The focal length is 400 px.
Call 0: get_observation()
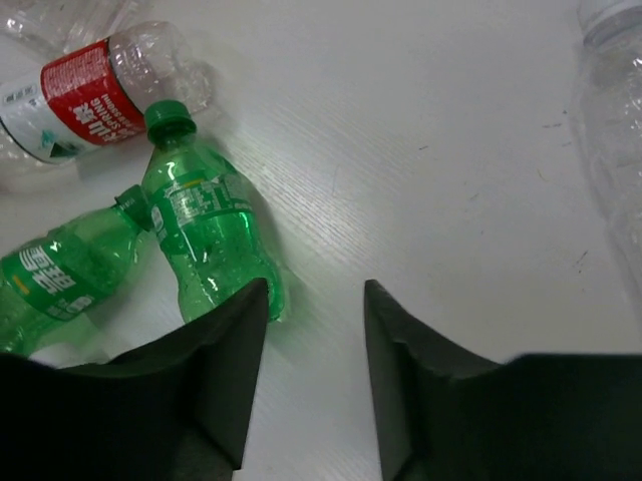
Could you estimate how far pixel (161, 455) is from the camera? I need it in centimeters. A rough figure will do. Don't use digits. six centimetres
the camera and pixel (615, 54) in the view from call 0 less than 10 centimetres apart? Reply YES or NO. NO
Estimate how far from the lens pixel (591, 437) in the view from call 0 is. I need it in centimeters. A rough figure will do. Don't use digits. three centimetres
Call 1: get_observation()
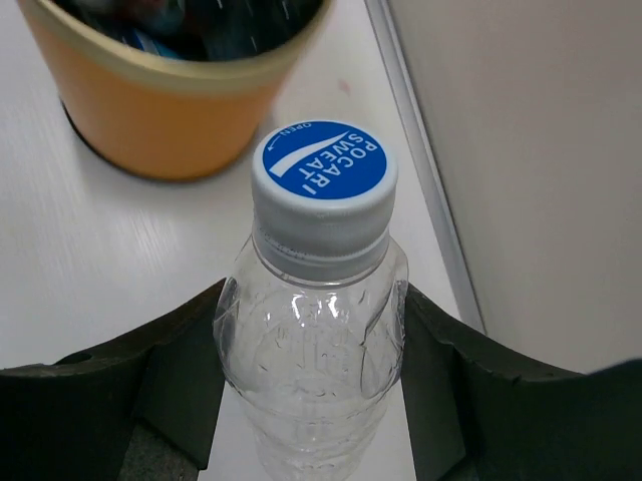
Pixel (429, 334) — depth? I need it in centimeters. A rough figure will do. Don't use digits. nine centimetres
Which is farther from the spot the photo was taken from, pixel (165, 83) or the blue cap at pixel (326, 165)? pixel (165, 83)
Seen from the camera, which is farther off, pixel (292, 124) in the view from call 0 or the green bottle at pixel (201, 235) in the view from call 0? pixel (292, 124) in the view from call 0
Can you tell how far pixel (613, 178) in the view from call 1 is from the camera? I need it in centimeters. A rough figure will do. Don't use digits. forty-three centimetres
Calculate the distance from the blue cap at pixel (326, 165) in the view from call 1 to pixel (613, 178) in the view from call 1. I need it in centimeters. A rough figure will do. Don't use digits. forty-six centimetres
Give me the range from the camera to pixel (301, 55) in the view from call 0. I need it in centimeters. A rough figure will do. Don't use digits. twenty-nine centimetres
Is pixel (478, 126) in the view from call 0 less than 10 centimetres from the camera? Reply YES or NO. NO
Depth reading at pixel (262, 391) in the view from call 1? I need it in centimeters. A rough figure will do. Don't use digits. twelve centimetres
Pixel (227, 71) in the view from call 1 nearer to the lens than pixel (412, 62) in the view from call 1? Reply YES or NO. YES
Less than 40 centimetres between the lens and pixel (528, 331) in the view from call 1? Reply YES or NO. NO
